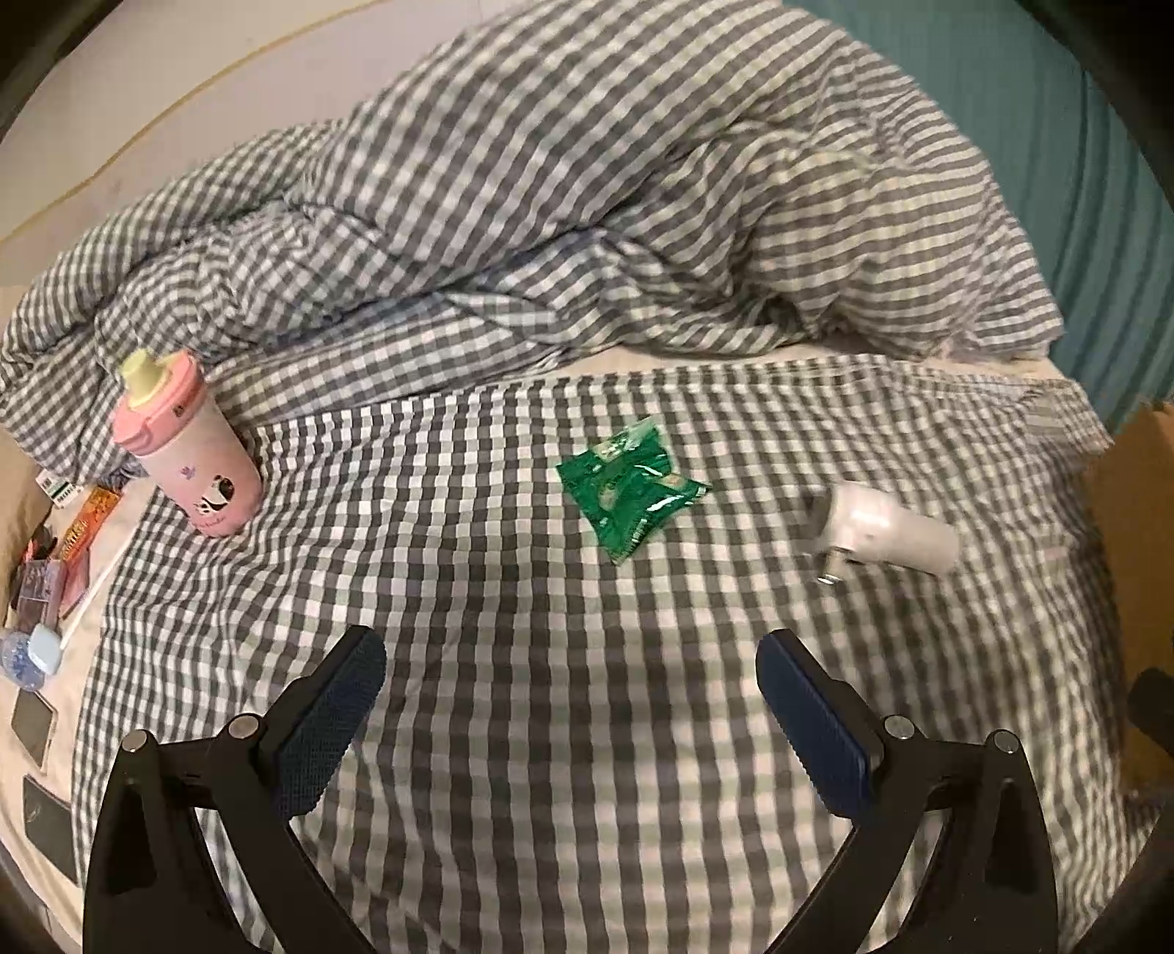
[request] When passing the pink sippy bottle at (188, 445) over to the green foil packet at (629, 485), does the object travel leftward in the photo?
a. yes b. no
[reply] b
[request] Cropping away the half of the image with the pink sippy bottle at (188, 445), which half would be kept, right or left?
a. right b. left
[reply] a
